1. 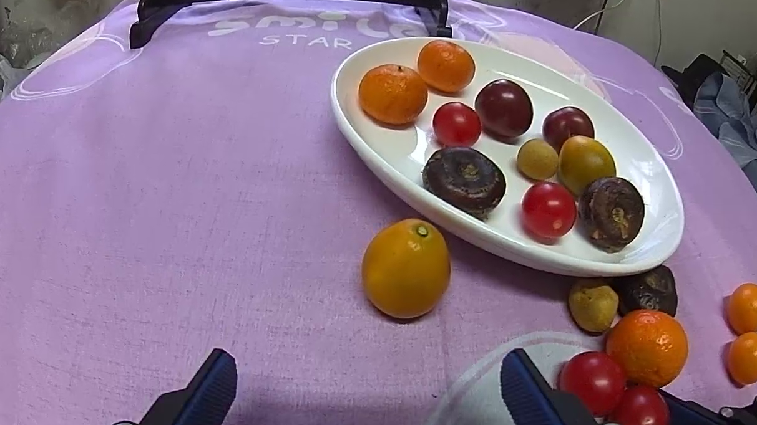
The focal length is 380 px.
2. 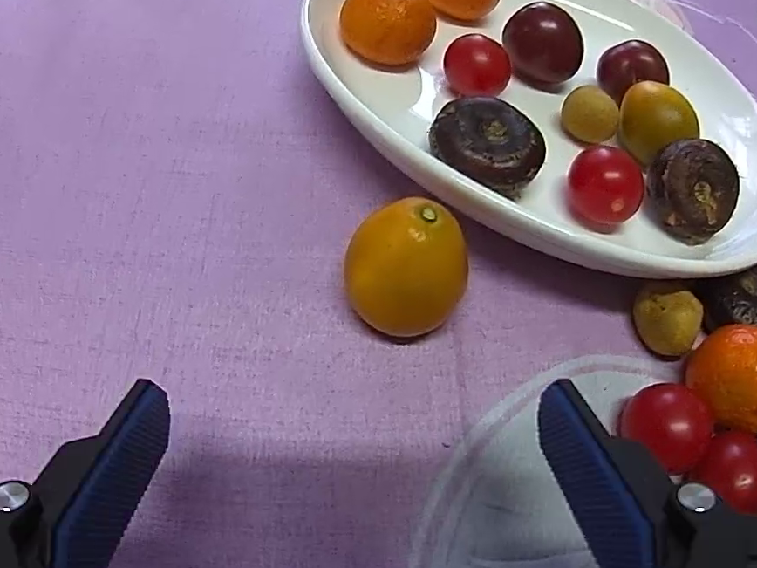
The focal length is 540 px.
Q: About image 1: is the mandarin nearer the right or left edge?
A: right
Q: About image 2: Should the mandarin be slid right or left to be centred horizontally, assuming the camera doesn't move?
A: left
